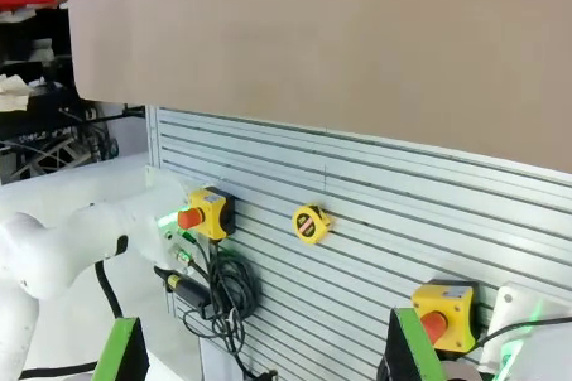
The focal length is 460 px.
- grip width for the tape measure at (311, 221): 0.061 m.
